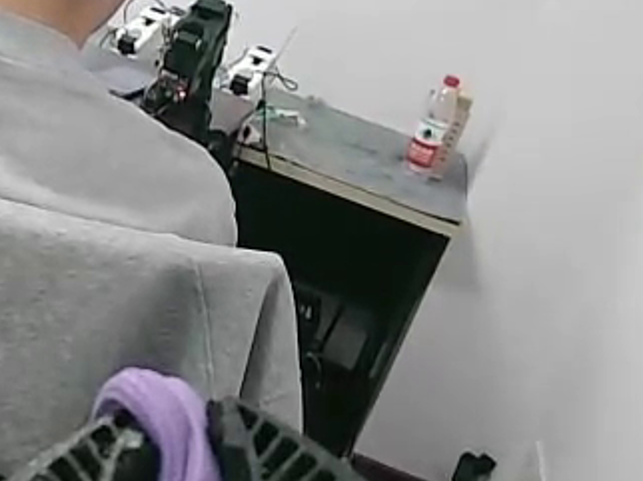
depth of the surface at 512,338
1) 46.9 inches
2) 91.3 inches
2) 91.3 inches
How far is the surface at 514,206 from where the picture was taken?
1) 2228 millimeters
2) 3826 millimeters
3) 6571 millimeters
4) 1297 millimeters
1) 2228 millimeters
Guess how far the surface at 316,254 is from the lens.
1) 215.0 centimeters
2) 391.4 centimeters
1) 215.0 centimeters
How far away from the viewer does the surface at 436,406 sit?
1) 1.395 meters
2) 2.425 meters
2) 2.425 meters
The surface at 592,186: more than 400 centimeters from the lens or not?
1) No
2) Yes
1) No
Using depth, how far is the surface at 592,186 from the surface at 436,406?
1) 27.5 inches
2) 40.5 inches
1) 27.5 inches
